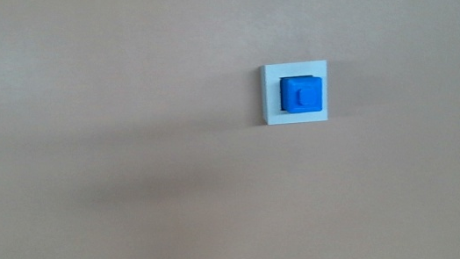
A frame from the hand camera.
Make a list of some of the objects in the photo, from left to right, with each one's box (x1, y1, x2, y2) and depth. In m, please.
1. light blue square block: [261, 61, 327, 125]; 0.508 m
2. blue cube: [280, 76, 323, 113]; 0.458 m

